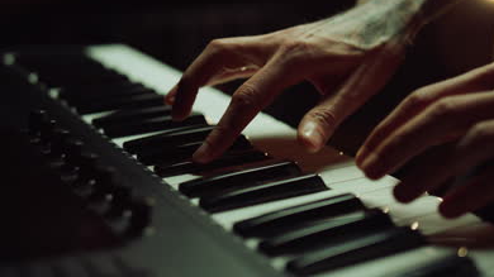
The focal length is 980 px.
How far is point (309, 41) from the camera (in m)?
0.773
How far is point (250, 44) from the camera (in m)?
0.805
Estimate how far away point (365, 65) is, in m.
0.785
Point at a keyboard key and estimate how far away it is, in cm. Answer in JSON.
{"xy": [327, 233], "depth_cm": 59.0}
